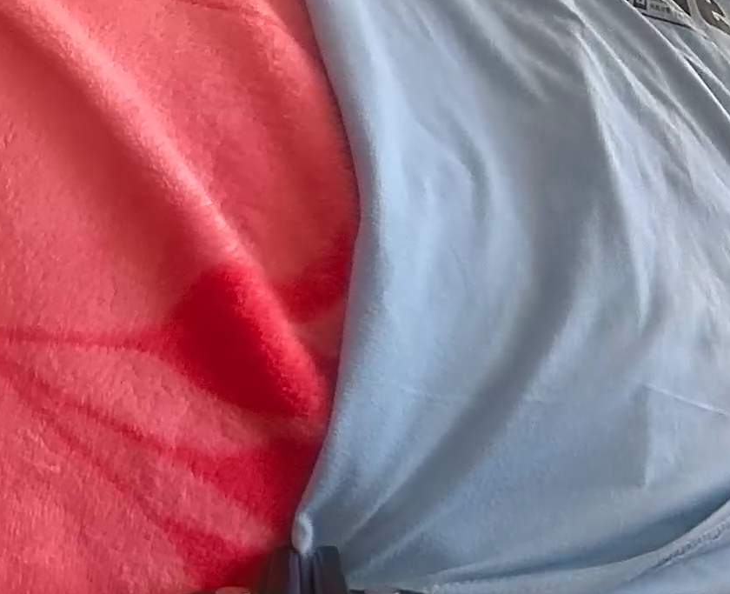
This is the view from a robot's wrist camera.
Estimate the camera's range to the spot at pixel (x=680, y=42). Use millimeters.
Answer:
It's about 315 mm away.
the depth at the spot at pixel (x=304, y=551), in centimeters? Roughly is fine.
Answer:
Looks like 14 cm.
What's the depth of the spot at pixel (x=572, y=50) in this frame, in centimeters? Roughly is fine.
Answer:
Looks like 26 cm.
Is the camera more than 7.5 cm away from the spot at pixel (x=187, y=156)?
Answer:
Yes.
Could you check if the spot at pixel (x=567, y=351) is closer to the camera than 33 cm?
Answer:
Yes.
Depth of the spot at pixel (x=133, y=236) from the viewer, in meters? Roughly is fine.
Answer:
It's about 0.15 m away.
